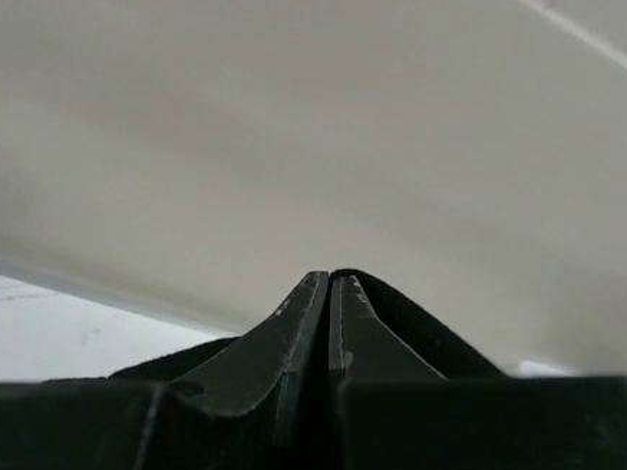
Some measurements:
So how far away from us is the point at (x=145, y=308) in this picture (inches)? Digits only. 28.6
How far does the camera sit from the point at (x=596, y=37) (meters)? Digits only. 0.573
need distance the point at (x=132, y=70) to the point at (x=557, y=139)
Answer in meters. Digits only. 0.480
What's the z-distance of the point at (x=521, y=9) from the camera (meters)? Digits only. 0.555
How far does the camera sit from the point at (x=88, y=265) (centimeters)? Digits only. 72.1
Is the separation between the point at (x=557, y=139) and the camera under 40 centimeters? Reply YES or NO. NO
